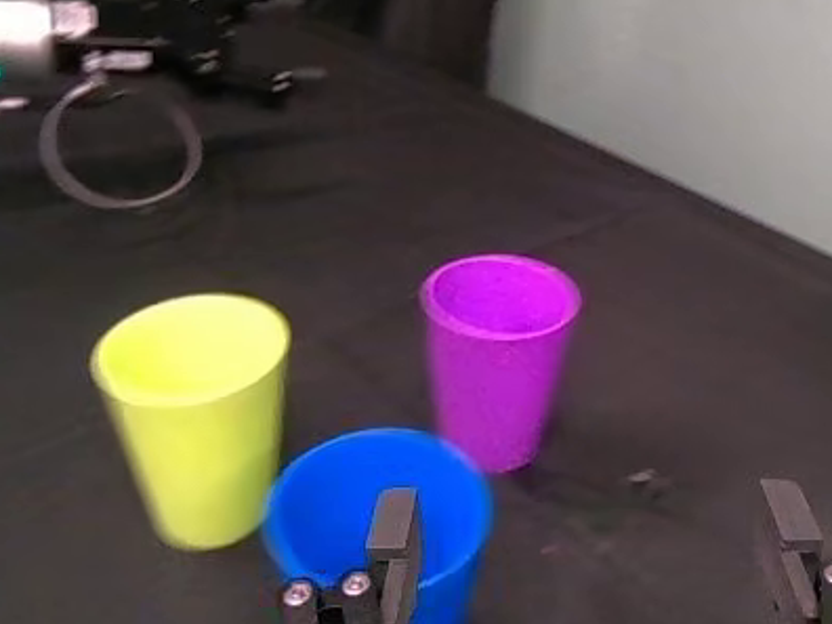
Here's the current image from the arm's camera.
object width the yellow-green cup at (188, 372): 5.7 cm
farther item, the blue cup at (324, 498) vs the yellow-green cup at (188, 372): the yellow-green cup
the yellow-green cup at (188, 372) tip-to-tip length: 9.4 cm
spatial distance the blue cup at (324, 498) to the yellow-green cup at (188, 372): 9.4 cm
